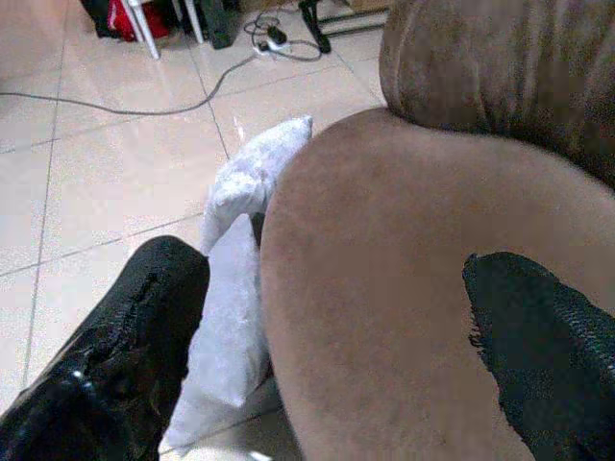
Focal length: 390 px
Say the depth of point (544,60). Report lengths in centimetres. It's 53.7 centimetres away.
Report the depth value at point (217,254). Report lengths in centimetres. Roughly 58.2 centimetres.
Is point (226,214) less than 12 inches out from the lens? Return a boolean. false
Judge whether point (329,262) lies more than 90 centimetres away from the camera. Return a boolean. false
